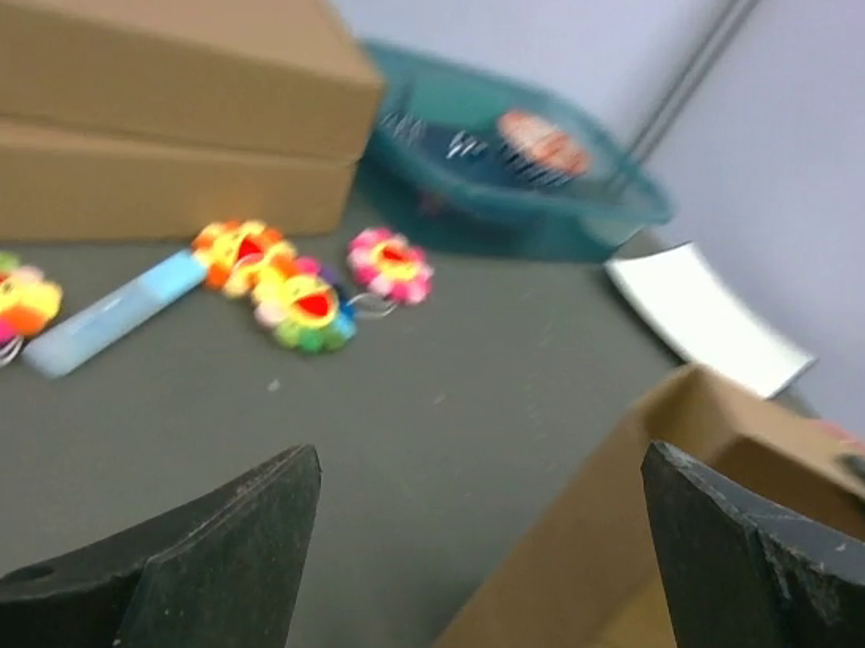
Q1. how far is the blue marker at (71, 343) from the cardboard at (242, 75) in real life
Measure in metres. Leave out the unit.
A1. 0.190

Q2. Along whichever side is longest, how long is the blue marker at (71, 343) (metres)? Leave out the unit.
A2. 0.115

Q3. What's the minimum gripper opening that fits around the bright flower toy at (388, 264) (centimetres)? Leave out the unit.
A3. 7.0

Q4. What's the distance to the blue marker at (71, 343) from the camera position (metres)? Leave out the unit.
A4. 0.317

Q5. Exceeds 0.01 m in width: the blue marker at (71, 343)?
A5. Yep

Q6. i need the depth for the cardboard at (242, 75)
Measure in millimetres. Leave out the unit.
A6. 375

